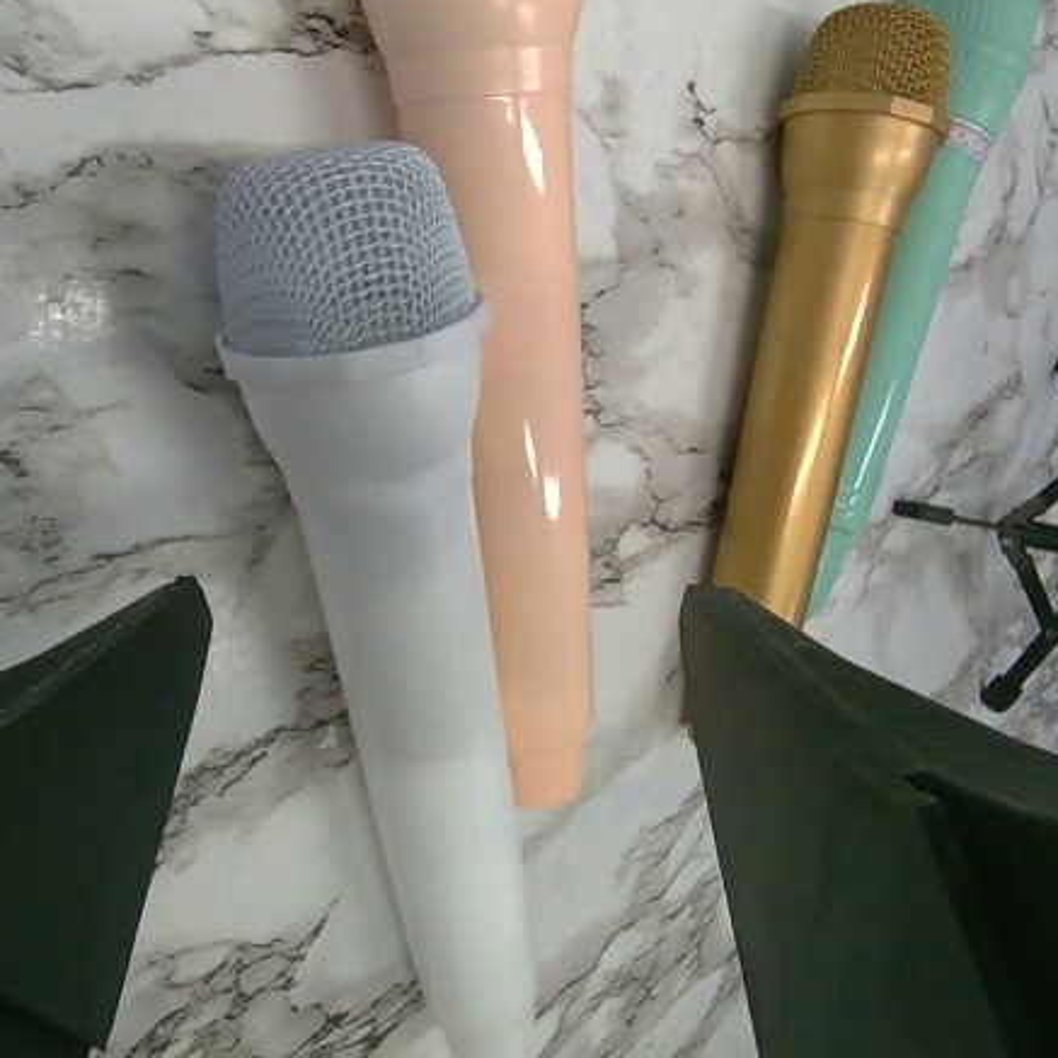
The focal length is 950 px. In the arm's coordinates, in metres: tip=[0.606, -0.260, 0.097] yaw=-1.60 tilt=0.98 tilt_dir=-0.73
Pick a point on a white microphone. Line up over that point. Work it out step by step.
White microphone: pixel (352, 308)
Where the gripper would land: (236, 536)
Offset right in the image ≈ -0.001 m
Offset up in the image ≈ 0.046 m
Image right, in the arm's axes = (cos(yaw), sin(yaw)) = (cos(-1.60), sin(-1.60)) = (-0.029, -1.000)
Image up, in the arm's axes = (-sin(yaw), cos(yaw)) = (1.000, -0.029)
Move = offset right * image right + offset up * image up = -0.001 * (-0.029, -1.000) + 0.046 * (1.000, -0.029) = (0.046, 0.000) m
New position = tip + move = (0.606, -0.260) + (0.046, 0.000) = (0.652, -0.260) m
Distance to move = sqrt(0.046^2 + 0.000^2) = 0.046 m
Lined up to begin with (within 0.02 m)? 0.046 >= 0.02, so no
